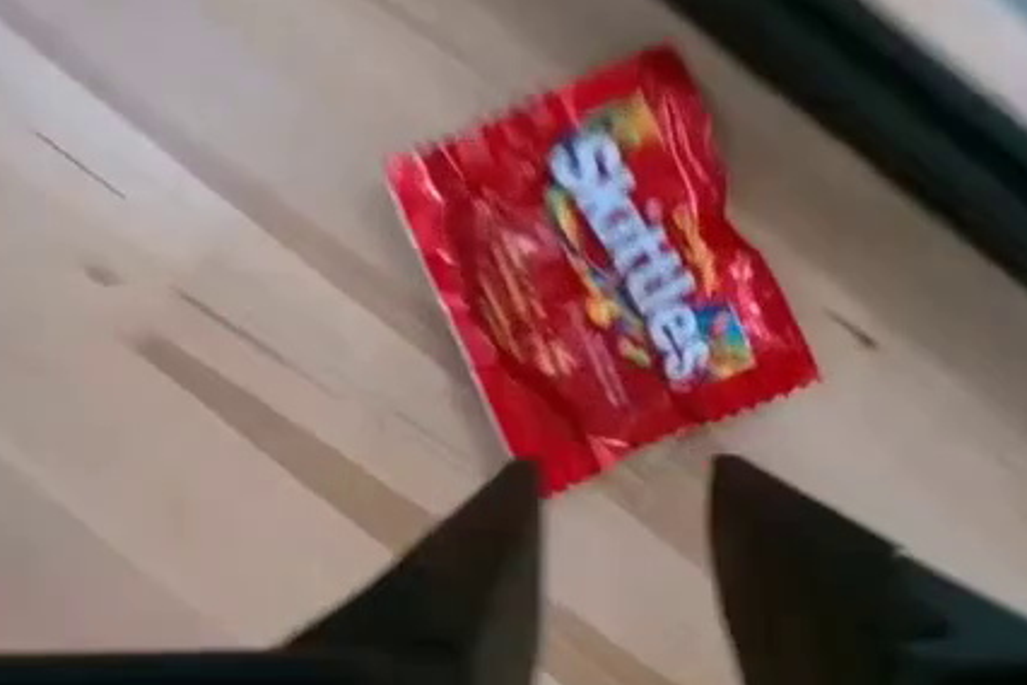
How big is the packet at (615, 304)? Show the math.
Actual span: about 8.1 cm
Edge pixels: (528, 100), (671, 435)
Apparent span = sqrt((671 - 528)^2 + (435 - 100)^2) = 364 px
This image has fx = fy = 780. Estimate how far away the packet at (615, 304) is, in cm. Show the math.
Depth = focal length * actual span / apparent span = 780 * 8.1 / 364 = 17.4 cm
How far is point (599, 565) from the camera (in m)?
0.187
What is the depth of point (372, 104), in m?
0.180
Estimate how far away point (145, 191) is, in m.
0.185
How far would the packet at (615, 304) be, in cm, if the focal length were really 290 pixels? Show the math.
Depth = focal length * actual span / apparent span = 290 * 8.1 / 364 = 6.5 cm
